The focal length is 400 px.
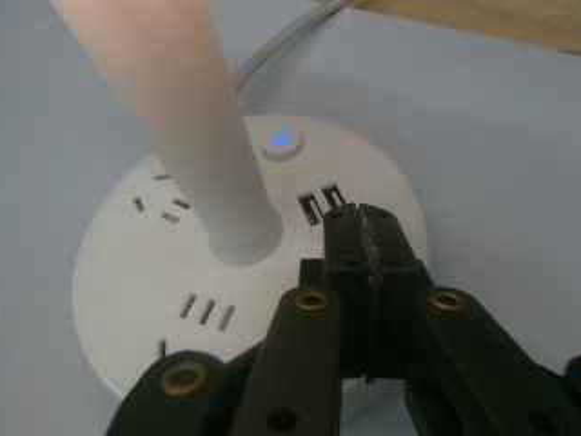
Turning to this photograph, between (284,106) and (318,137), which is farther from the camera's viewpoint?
(284,106)

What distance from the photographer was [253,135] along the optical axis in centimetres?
15.4

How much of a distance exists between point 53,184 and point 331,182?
0.465ft

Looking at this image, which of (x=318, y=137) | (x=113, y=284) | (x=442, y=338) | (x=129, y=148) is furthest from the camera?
(x=129, y=148)

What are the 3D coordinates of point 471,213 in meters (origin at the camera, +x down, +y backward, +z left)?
(-0.002, -0.155, -0.073)

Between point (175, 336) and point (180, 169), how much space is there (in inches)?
1.97

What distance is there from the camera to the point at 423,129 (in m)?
0.184

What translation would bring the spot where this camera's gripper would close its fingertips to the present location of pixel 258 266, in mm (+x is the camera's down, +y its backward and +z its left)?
(8, -10, 26)

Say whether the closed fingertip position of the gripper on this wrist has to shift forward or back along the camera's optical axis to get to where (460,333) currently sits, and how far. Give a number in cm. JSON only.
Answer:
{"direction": "back", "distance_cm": 5.1}

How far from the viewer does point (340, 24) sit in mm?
242

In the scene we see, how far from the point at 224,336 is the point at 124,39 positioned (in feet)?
0.256

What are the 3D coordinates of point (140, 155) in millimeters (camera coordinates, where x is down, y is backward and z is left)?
(-31, -200, 73)

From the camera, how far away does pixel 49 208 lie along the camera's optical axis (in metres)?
0.188

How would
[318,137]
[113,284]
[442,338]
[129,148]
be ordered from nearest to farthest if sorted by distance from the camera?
[442,338], [113,284], [318,137], [129,148]

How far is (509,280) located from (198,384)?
12.3 cm

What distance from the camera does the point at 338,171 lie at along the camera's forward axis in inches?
5.47

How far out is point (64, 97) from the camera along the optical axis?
23.6cm

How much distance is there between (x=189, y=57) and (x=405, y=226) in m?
0.083

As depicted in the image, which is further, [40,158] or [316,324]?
[40,158]

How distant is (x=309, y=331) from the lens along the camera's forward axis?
0.205 ft

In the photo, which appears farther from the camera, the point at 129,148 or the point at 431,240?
the point at 129,148

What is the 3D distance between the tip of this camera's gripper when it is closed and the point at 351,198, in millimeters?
24

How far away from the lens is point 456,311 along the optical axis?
6.6 cm

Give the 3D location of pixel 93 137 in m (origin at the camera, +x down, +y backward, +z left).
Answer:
(-0.042, -0.212, 0.102)

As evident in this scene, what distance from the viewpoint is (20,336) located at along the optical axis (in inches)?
6.05

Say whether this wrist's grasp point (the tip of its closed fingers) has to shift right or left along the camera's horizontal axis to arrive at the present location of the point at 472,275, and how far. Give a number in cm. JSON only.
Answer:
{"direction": "right", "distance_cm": 5.1}
